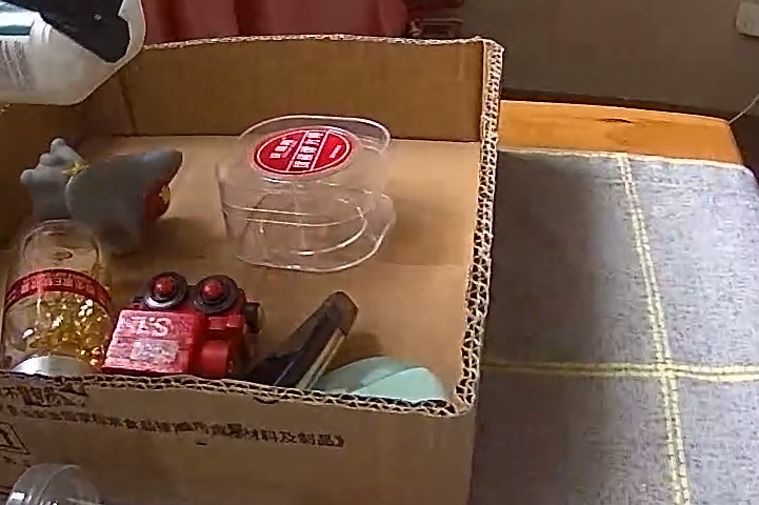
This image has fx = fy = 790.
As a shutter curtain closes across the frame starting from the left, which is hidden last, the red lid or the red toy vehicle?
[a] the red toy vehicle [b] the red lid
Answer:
[b] the red lid
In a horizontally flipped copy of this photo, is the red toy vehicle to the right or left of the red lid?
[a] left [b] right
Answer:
[b] right
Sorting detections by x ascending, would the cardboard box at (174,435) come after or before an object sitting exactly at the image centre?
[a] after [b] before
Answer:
[b] before
